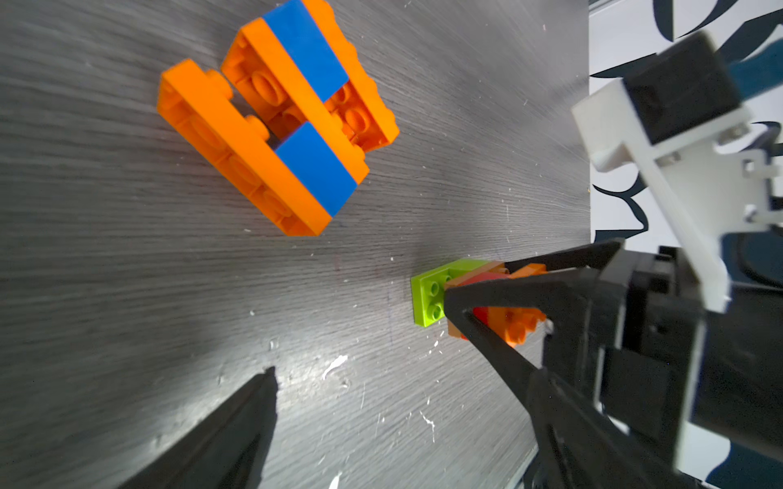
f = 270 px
**Question:** How far must you still advance to be level with the orange-and-blue lego assembly seen at x=292, y=67 in millimetres?
**Answer:** 56 mm

**Question:** Sideways and up-down adjustment to point the claw at the orange-and-blue lego assembly seen at x=292, y=67 in millimetres?
**Answer:** 39 mm to the left, then 95 mm up

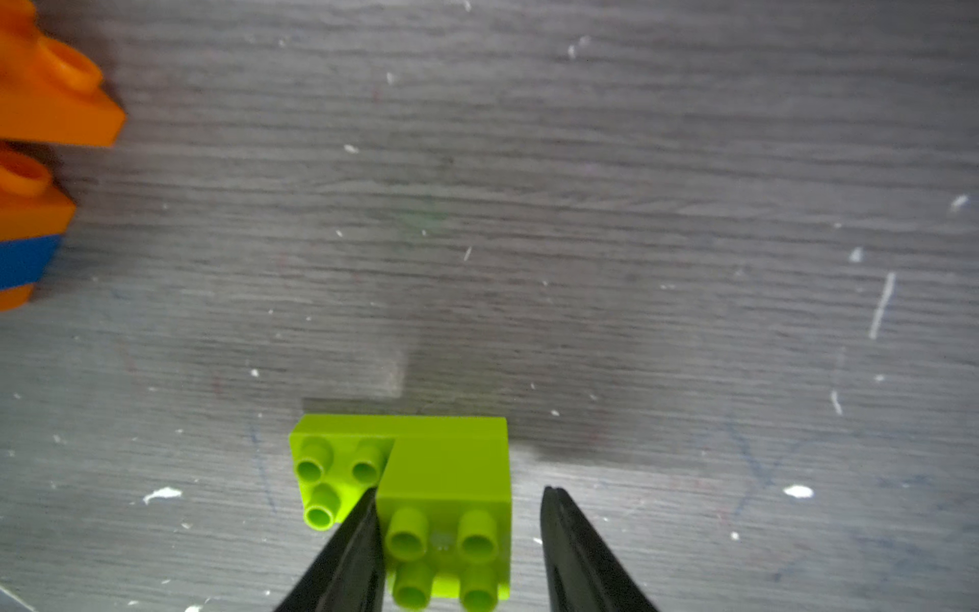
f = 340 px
**Question:** Sideways and up-down adjustment to point the claw at the long lime green brick seen at x=433, y=462 in millimetres?
**Answer:** 11 mm to the left, then 17 mm up

